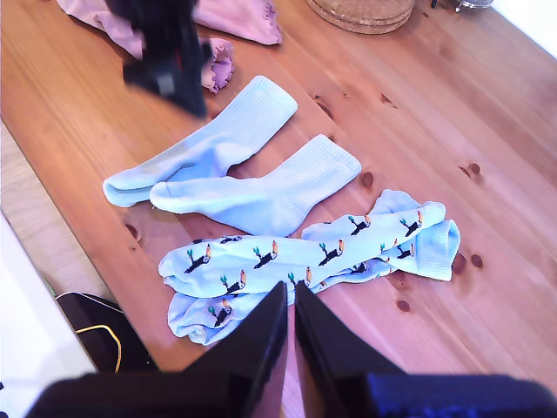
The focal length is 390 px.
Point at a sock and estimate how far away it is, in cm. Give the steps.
Pixel: (237, 134)
Endpoints: (123, 206), (287, 93)
Apparent size = sqrt((287 - 123)^2 + (206 - 93)^2) = 199 px
Real size ≈ 23.2 cm
Distance from the camera = focal length * real size / apparent size = 390 * 23.2 / 199 = 45.5 cm
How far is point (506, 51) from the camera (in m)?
0.63
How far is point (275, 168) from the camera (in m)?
0.45
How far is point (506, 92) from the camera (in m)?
0.58
